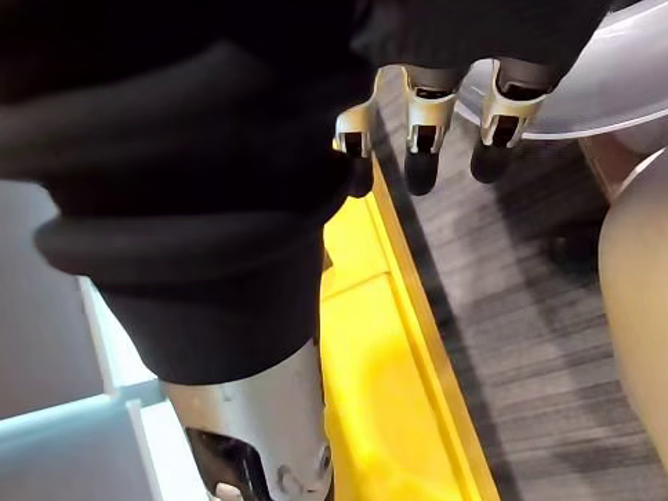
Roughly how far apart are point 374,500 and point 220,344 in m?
0.504

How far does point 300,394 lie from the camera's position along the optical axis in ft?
0.261

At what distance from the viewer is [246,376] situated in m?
0.071

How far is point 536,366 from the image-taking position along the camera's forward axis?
0.562 metres

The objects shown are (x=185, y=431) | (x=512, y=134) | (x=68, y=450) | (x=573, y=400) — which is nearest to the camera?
(x=185, y=431)

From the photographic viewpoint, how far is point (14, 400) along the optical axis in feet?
2.687

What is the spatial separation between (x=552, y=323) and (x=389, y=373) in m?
0.254

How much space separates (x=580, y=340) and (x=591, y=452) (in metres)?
0.149

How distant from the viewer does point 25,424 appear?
81.0cm

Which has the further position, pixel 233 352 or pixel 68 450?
pixel 68 450

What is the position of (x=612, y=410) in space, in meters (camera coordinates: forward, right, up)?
(0.507, 0.360, -0.206)

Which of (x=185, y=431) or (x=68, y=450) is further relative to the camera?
(x=68, y=450)

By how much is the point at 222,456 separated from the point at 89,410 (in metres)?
1.009

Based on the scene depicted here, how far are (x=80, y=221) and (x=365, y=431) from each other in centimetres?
48.7

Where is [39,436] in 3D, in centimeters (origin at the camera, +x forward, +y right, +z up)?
(81.6, -57.2, -36.3)

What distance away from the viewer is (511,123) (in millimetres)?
124

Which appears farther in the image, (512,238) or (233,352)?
(512,238)

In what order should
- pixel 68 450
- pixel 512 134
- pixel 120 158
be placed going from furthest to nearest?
pixel 68 450, pixel 512 134, pixel 120 158

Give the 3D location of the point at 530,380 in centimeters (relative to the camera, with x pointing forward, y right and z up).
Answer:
(56.6, 28.0, -18.4)

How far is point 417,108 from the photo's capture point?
0.140m

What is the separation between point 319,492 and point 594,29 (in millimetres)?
105

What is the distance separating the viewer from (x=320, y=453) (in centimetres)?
9.0

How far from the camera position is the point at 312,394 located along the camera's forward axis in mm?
83
